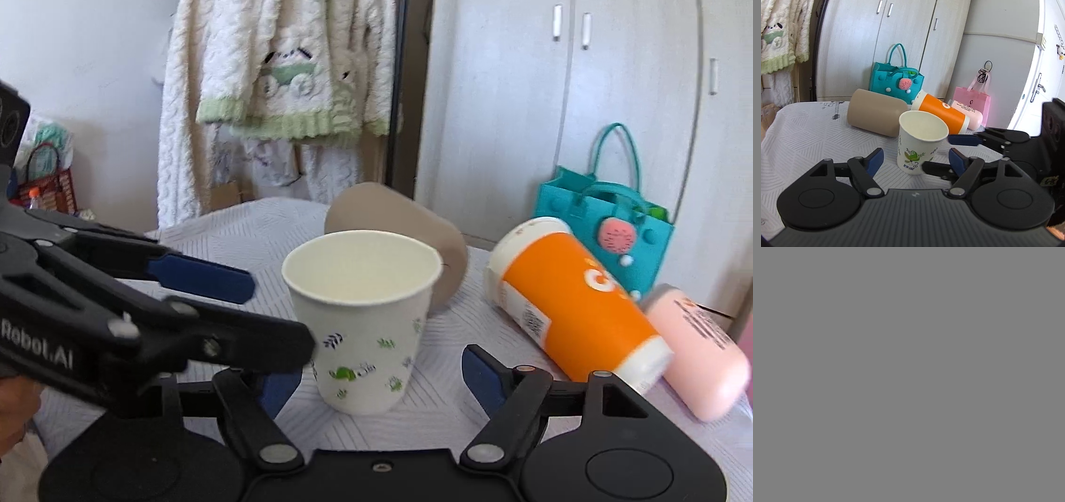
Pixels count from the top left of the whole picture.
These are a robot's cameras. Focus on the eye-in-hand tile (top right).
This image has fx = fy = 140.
- farther from camera (the white patterned tablecloth at (805, 136) vs the teal felt bag at (894, 80)): the teal felt bag
- farthest of the paper cup at (918, 146) and the beige cylinder at (875, 112): the beige cylinder
- the paper cup at (918, 146) - width: 56 millimetres
- length of the paper cup at (918, 146): 95 millimetres
- sensor-to-pink gift bag at (976, 100) distance: 898 millimetres
